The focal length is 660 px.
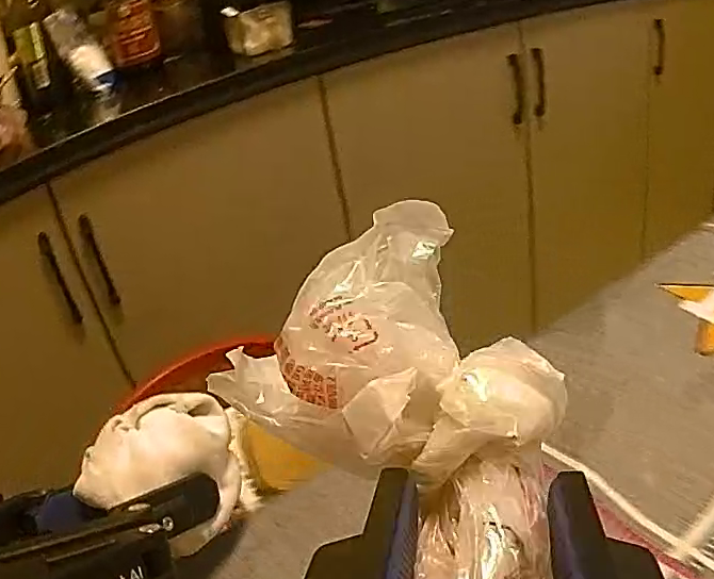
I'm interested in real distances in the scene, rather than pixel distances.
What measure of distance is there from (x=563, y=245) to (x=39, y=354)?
1.02 meters

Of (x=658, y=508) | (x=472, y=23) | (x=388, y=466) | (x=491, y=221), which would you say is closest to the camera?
(x=388, y=466)

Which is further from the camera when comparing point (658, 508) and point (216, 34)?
point (216, 34)

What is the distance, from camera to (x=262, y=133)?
86.0cm

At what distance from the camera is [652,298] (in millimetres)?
357

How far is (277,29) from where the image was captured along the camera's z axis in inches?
33.58

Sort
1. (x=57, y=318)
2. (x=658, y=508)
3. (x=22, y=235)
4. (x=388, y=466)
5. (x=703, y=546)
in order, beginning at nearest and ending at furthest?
1. (x=388, y=466)
2. (x=703, y=546)
3. (x=658, y=508)
4. (x=22, y=235)
5. (x=57, y=318)

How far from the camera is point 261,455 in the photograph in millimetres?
466

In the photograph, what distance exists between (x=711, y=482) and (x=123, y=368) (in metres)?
0.79

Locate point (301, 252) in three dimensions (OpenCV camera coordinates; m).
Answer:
(-0.084, -0.054, 0.971)

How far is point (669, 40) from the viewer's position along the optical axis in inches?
49.75

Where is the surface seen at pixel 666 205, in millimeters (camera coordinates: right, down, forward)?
(767, -217, 1496)

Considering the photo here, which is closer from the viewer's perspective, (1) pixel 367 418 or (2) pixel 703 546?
(1) pixel 367 418

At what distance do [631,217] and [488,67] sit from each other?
0.62 meters

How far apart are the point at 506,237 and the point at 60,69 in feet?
2.77

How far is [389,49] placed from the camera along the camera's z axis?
91.2cm

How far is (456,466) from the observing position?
0.12 metres

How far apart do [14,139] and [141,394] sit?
43.6cm

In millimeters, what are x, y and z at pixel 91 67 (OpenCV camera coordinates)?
(-406, -327, 881)

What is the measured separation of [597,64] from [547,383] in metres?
1.22

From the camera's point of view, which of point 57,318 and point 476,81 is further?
point 476,81

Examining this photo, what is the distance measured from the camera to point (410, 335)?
0.417 ft

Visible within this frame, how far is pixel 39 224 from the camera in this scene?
734mm
